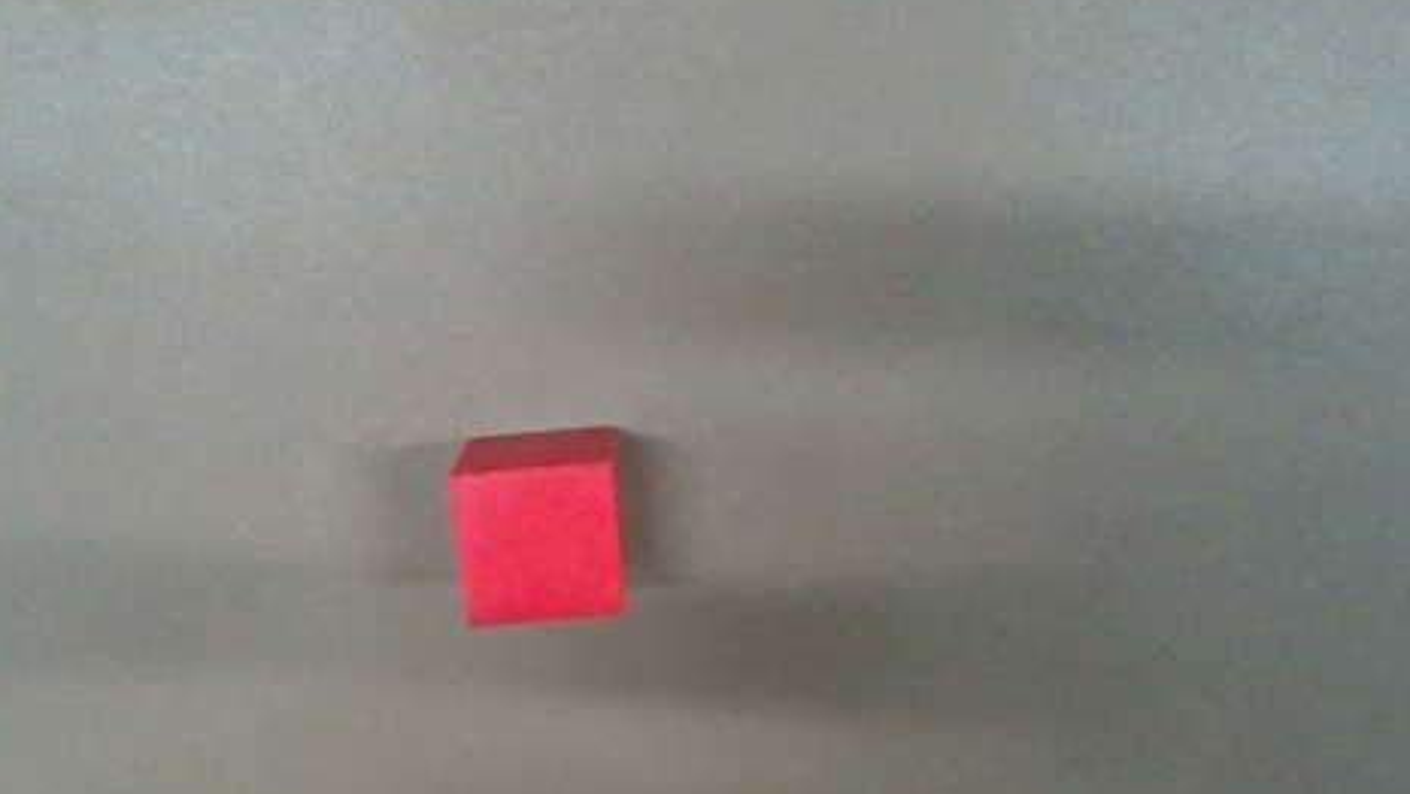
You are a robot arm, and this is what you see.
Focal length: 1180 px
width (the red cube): 1.3 in
